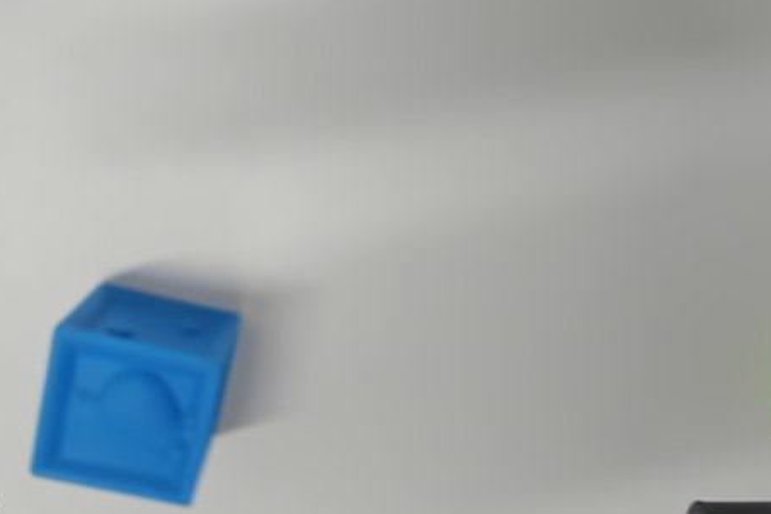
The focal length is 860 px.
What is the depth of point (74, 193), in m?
0.311
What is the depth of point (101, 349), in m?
0.267
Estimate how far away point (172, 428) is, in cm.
27.7
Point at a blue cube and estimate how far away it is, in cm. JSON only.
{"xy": [138, 358], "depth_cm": 26.8}
